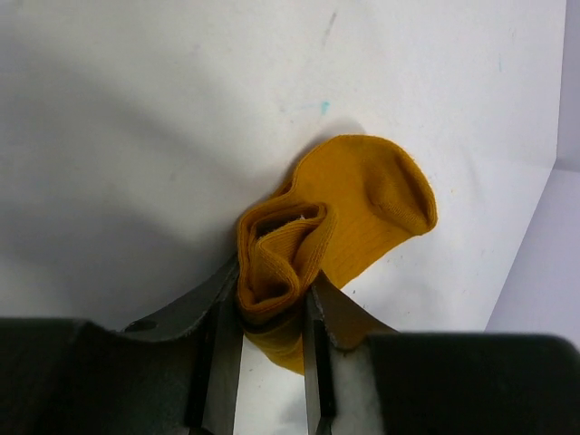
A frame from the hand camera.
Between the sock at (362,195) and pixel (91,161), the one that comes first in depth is pixel (91,161).
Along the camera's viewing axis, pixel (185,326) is 2.9 inches out.
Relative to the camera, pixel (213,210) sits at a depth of 5.3 inches.
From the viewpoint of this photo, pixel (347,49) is 6.4 inches away.
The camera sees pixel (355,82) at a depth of 6.9 inches.
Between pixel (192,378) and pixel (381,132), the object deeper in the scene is pixel (381,132).
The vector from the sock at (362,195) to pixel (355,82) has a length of 2.2 inches.
